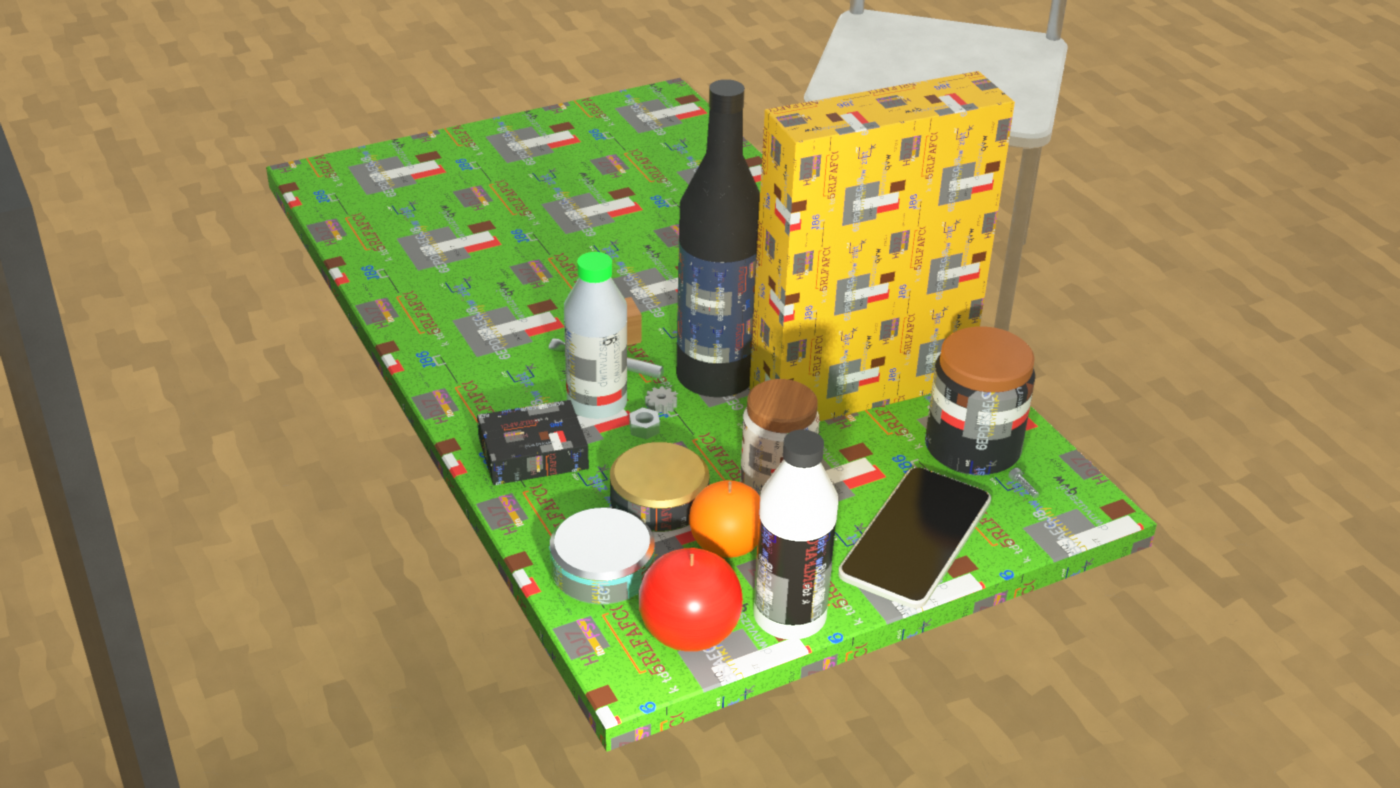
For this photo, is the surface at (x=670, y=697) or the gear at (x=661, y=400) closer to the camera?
the surface at (x=670, y=697)
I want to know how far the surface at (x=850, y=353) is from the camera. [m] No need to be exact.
1.5 metres
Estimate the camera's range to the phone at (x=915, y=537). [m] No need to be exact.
1.4 metres
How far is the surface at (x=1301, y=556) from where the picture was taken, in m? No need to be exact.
2.7 metres
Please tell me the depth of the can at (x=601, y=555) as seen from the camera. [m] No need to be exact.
1.3 metres
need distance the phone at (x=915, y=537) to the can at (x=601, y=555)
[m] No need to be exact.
0.3 metres
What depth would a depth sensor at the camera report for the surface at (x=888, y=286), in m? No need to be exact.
1.5 metres
